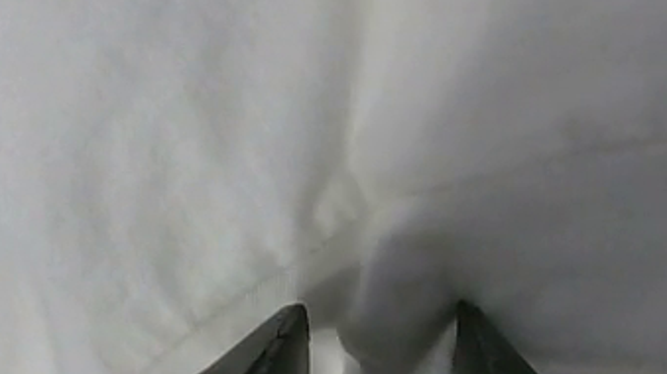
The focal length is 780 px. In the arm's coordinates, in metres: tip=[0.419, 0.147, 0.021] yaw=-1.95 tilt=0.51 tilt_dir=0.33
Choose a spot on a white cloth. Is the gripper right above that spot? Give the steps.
White cloth: at (569, 46)
Going straight down, the gripper lands at: (379, 326)
Offset right in the picture ≈ 0.030 m
Offset up in the picture ≈ 0.056 m
Picture right, in the arm's axes = (cos(yaw), sin(yaw)) = (cos(-1.95), sin(-1.95)) = (-0.370, -0.929)
Picture up, in the arm's axes = (-sin(yaw), cos(yaw)) = (0.929, -0.370)
Move = offset right × picture right + offset up × picture up = 0.030 × (-0.370, -0.929) + 0.056 × (0.929, -0.370) = (0.041, -0.049) m
Goal = tip + move = (0.419, 0.147) + (0.041, -0.049) = (0.460, 0.098) m
Distance to move = √(0.041² + (-0.049)²) = 0.064 m
Lined up (within 0.02 m)? 0.064 ≥ 0.02, so no
